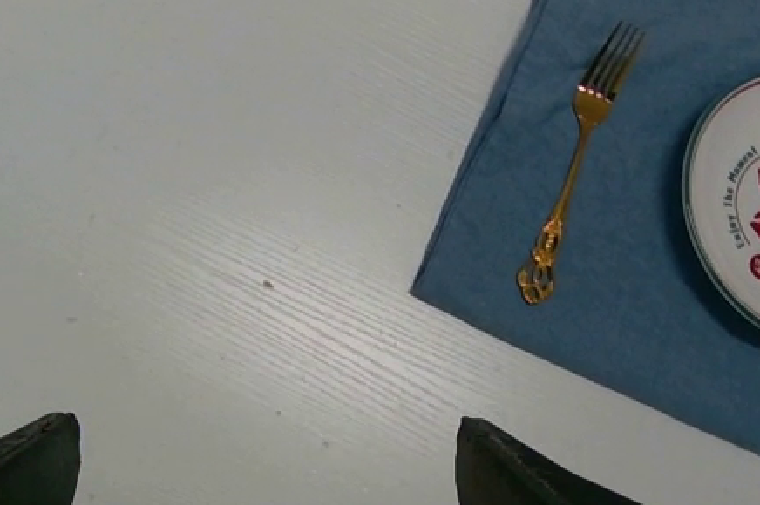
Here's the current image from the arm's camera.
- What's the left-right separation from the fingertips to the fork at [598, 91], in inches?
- From here, 8.6 in to the right.
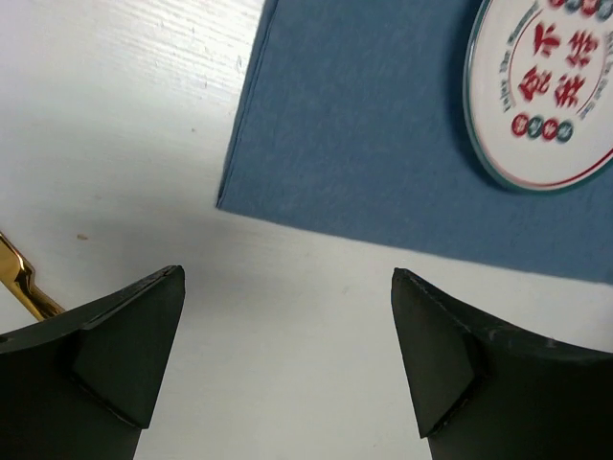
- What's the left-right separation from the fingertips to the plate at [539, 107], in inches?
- From here, 7.9 in to the right.
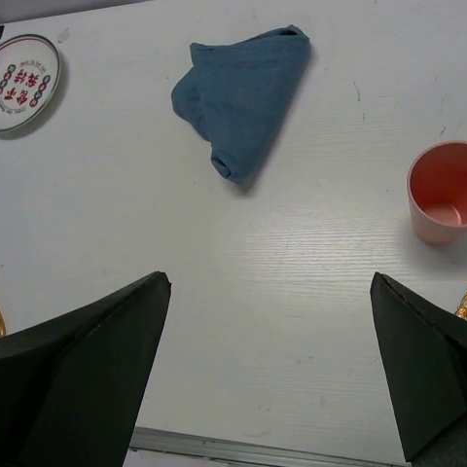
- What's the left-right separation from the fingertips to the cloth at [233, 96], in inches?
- From here, 2.6 in to the left.
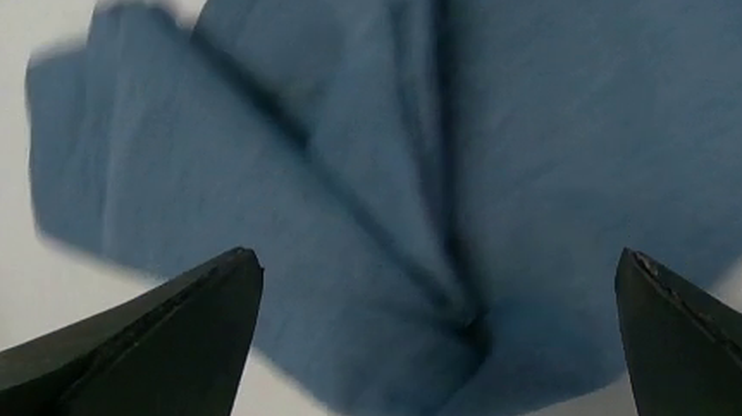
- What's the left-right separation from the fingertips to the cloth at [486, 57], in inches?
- From here, 0.5 in to the right.
